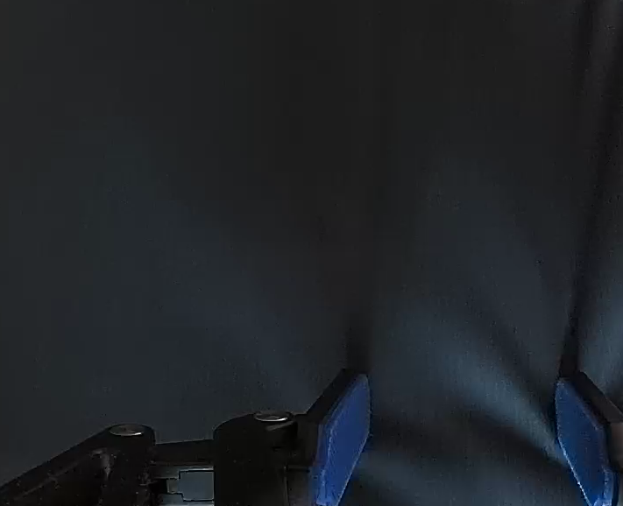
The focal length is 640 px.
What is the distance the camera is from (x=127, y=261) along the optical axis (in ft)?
0.597

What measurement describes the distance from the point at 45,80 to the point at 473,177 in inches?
5.62

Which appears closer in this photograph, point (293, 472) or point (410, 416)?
point (293, 472)

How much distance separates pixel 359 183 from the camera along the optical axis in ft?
0.532

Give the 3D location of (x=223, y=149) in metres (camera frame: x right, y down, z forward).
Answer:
(-0.024, -0.027, 0.177)

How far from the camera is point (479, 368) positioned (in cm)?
13.7

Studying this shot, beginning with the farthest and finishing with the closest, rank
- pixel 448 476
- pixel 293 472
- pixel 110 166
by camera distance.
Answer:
1. pixel 110 166
2. pixel 448 476
3. pixel 293 472

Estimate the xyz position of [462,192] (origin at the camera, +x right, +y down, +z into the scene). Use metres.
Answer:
(0.035, -0.014, 0.154)

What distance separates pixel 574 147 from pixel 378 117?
5.0 centimetres

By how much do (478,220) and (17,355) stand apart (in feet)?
0.456

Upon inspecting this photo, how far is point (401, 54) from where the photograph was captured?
6.57 inches

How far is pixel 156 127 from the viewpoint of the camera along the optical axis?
0.186 metres

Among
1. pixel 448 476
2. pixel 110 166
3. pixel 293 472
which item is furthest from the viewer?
pixel 110 166

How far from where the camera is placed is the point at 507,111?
0.151m

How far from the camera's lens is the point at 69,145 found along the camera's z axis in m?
0.196

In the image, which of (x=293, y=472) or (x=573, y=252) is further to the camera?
(x=573, y=252)

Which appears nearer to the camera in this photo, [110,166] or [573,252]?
[573,252]

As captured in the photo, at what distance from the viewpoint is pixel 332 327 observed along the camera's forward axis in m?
0.151

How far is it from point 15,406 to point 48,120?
0.289 ft

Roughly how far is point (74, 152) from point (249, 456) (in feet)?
0.448

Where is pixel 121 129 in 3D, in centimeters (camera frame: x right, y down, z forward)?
(-5.7, -3.6, 19.0)

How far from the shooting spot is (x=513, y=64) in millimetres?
153

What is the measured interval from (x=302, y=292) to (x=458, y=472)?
55 millimetres
